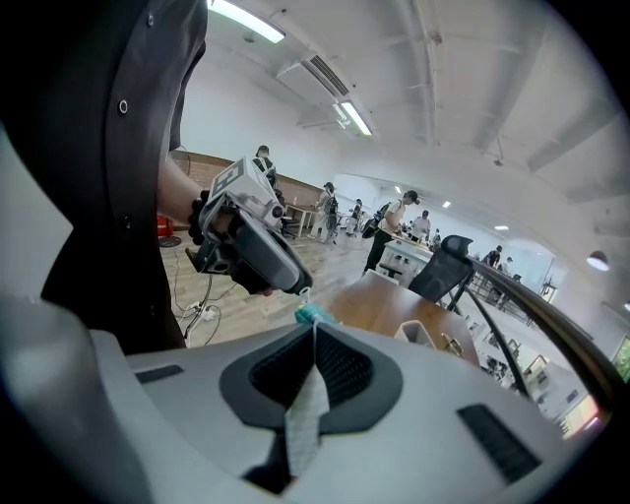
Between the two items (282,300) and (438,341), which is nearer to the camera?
(438,341)

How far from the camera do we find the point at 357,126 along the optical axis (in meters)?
2.932

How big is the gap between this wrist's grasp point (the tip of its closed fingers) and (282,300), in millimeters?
1472

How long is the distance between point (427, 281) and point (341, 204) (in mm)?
4039

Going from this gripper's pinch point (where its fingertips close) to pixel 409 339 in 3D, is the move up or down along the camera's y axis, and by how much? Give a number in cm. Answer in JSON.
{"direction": "down", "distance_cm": 19.9}

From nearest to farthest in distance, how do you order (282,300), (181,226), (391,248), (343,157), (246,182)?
1. (246,182)
2. (282,300)
3. (391,248)
4. (181,226)
5. (343,157)

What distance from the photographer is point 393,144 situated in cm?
319.5

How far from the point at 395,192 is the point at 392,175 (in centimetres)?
155.1

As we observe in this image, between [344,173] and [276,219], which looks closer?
[276,219]

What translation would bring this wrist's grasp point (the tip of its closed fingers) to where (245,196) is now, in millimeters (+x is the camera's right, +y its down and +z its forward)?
(-76, -116, 56)

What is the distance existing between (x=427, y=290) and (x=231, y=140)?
363.3 centimetres

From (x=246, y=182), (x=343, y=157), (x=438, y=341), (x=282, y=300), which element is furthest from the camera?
(x=343, y=157)

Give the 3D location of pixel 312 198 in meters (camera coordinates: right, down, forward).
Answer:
(-0.074, -1.521, 4.337)

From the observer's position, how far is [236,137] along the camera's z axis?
2.225m

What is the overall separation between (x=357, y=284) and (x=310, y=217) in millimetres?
4174

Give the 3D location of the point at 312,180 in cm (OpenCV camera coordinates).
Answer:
(-7.0, -193.7, 398.8)

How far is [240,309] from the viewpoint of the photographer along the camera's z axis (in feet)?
3.864

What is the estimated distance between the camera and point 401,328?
29.8cm

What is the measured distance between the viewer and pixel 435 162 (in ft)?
8.852

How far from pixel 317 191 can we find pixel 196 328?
4354mm

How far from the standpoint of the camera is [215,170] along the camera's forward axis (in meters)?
2.225

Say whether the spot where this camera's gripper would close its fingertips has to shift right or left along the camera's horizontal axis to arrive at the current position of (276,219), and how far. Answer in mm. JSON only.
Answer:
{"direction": "left", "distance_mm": 47}

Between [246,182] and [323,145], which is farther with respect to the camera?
[323,145]

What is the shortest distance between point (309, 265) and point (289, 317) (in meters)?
1.202

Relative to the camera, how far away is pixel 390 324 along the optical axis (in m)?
0.430

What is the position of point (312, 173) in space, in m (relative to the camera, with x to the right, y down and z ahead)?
(-0.068, -2.098, 3.879)

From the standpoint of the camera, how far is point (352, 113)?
81.04 inches
